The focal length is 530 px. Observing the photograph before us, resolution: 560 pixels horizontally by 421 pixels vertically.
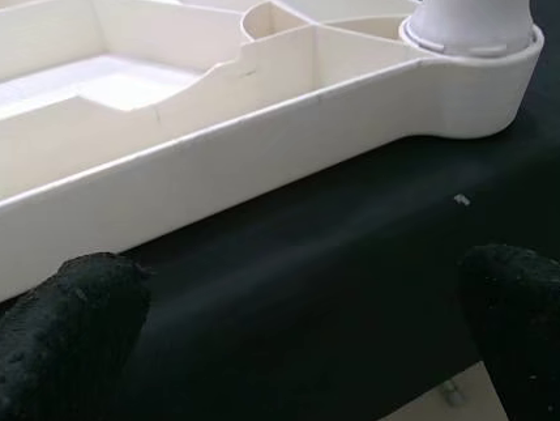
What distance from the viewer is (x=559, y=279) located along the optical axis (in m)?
0.080

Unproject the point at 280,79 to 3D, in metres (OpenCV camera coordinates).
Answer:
(0.000, -0.056, 0.229)

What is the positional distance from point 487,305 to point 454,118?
0.464 feet

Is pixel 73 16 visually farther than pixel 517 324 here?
Yes

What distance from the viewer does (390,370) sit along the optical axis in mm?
230

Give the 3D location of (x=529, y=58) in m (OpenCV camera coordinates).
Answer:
(0.096, -0.059, 0.211)

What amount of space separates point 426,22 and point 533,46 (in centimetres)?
4.3

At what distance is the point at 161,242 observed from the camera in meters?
0.188

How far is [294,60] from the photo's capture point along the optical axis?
23.0cm

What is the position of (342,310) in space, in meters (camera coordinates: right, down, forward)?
(0.023, 0.037, 0.195)

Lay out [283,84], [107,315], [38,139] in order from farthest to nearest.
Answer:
[283,84]
[38,139]
[107,315]

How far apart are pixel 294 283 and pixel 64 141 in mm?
95

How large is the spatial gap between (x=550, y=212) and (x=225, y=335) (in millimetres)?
147

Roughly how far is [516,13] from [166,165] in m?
0.142

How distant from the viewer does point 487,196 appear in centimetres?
20.5

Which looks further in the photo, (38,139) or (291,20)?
(291,20)

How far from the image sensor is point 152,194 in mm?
173

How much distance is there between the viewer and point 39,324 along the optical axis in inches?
2.64

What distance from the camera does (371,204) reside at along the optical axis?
0.201m

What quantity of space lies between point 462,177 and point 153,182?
0.383 ft

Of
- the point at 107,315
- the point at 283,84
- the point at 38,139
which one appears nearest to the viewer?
the point at 107,315

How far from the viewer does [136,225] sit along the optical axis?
17.7 centimetres
